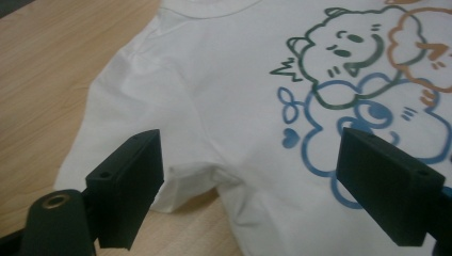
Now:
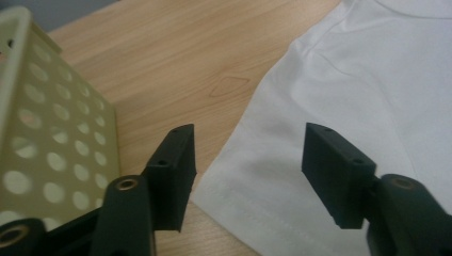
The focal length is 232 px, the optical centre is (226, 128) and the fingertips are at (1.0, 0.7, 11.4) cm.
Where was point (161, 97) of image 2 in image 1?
[18, 120]
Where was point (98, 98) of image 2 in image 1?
out of view
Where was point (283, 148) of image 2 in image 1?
[120, 128]
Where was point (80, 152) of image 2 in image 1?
out of view
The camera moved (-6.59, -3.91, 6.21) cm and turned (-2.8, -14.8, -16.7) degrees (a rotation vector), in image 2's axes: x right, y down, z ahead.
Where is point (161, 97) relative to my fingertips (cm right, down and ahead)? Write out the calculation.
Same point in image 1: (18, 120)
Lens distortion: small
Without the rotation = (18, 120) rotated by (2.8, 14.8, 16.7) degrees = (116, 68)
Disparity in x = 116 - 161 = -45 px
Pixels from centre = 116 - 226 = -110 px
Depth = (focal length × move right - pixels from centre × move ahead) / disparity = (232 × (-6.59) - (-110) × 6.21) / (-45) = (-1528.88 - (-683.1)) / (-45) = -845.78 / (-45) = 18.8 cm
Right of the camera = (x - centre x) × depth / focal length = (161 - 226) × 18.8 / 232 = -5.3 cm
Down from the camera = (y - centre y) × depth / focal length = (97 - 128) × 18.8 / 232 = -2.5 cm
Offset = (right, down, depth) - fingertips = (-5.3, -2.5, 18.8) - (1.0, 0.7, 11.4) = (-6.3, -3.2, 7.4) cm
Would closing now pinch that exact spot? no
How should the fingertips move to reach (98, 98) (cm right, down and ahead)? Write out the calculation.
Same point in image 1: out of view, so can't triangulate
Depth ≈ 16.4 cm
Right of the camera = (x - centre x) × depth / focal length = (98 - 226) × 16.4 / 232 = -9.0 cm
Down from the camera = (y - centre y) × depth / focal length = (98 - 128) × 16.4 / 232 = -2.1 cm
Offset = (right, down, depth) - fingertips = (-9.0, -2.1, 16.4) - (1.0, 0.7, 11.4) = (-10.0, -2.8, 5.0) cm
Would closing now pinch that exact spot? no
